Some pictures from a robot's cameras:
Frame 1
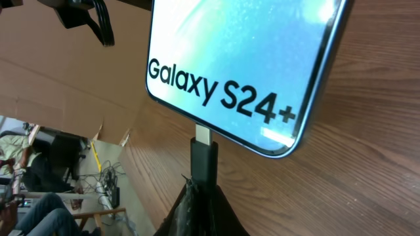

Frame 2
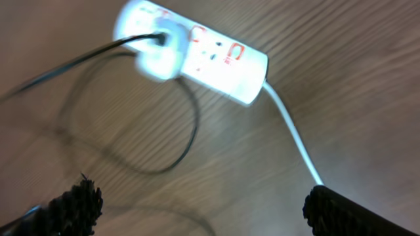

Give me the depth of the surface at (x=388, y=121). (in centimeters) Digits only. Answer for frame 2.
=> 26.2
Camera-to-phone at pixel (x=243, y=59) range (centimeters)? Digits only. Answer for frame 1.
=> 6.4
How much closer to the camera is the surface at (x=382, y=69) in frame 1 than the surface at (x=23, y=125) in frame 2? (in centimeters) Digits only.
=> 6.6
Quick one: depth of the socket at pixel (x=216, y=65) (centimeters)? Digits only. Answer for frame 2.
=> 27.1
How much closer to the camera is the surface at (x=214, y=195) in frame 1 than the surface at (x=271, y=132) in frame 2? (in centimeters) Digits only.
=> 21.7
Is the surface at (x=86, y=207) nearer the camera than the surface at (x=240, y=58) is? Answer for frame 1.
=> no
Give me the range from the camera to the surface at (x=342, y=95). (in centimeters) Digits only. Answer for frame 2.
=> 26.8
